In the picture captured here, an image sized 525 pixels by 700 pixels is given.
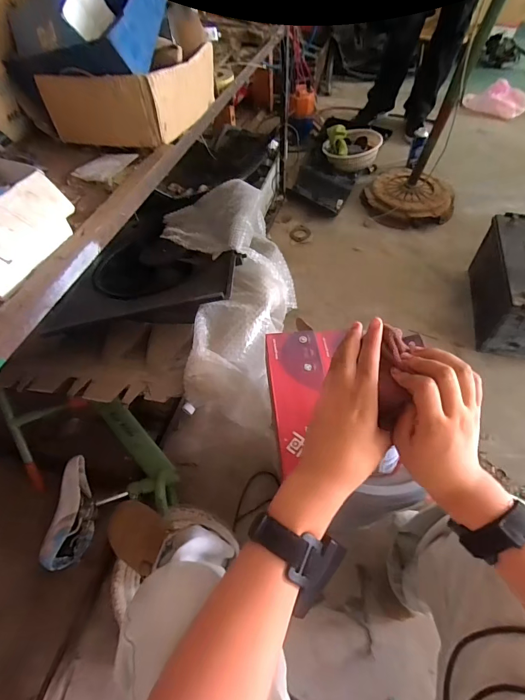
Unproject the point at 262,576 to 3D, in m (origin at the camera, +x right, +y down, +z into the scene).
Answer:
(0.000, 0.172, 0.285)

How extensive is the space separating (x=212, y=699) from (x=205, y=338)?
0.559m

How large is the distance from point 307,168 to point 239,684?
1.790 metres

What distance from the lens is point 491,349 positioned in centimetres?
110.0

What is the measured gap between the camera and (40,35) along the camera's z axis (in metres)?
0.655

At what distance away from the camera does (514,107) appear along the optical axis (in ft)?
6.343

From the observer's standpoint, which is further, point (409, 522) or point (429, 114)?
point (429, 114)

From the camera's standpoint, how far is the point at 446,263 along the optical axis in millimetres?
1287

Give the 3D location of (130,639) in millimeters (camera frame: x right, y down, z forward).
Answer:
(-112, 246, 319)

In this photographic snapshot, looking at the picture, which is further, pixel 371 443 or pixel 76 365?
pixel 76 365

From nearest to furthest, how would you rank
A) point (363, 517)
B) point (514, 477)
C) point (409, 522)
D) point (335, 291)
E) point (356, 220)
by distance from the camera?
point (409, 522) < point (363, 517) < point (514, 477) < point (335, 291) < point (356, 220)

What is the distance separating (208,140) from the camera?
1.537 metres

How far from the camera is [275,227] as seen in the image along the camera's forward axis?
58.70 inches

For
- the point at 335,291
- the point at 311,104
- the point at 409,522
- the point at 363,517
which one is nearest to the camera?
the point at 409,522

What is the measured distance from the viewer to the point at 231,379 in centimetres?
68.5

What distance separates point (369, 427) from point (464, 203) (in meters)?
1.589

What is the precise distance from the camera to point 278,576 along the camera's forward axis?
0.936ft

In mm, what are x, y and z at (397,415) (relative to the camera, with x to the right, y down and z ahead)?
(127, 62, 353)

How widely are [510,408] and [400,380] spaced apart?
2.994ft

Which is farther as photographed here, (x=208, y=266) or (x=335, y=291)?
(x=335, y=291)

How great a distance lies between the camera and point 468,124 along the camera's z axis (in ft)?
5.912

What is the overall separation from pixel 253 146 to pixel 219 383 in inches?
44.93

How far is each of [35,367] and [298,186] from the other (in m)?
1.226
